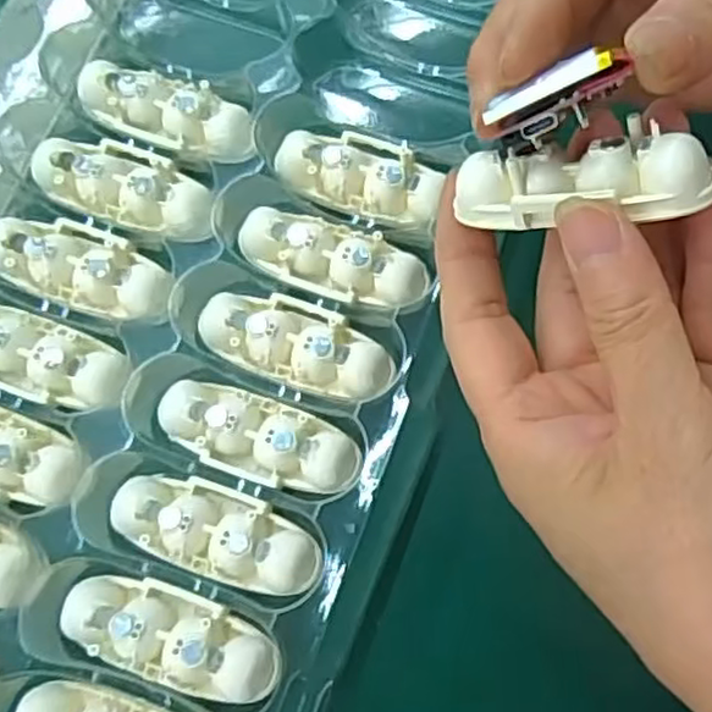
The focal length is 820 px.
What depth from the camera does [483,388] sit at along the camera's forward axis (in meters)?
0.201

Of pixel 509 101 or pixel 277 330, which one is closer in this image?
pixel 509 101

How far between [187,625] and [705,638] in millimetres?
146

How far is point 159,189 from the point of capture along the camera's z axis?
27.6cm

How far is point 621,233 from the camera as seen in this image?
17.3cm

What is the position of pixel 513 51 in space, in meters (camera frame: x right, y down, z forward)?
(0.036, -0.069, 0.180)

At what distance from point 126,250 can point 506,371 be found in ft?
0.464

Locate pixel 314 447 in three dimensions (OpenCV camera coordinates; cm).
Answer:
(-1.1, 2.7, 24.9)

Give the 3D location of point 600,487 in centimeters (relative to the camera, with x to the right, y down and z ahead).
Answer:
(5.3, 2.8, 17.2)

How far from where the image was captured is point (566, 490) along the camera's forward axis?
0.177 meters

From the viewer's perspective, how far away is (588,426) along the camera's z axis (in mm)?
185

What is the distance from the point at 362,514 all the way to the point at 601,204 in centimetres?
12.9

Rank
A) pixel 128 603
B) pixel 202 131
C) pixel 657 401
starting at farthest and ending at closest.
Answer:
pixel 202 131
pixel 128 603
pixel 657 401

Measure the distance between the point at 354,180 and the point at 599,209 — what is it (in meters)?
0.119

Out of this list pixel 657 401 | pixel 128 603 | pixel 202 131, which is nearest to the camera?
pixel 657 401

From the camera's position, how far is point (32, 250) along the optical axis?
0.274m

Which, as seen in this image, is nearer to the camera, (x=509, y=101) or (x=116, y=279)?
(x=509, y=101)

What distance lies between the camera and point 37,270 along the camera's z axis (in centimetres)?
27.6

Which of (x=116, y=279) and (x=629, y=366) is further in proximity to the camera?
(x=116, y=279)

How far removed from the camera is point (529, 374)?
0.204 meters

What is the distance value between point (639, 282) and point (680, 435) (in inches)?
1.36

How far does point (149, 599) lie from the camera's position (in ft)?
0.816

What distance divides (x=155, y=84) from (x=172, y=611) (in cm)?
17.3
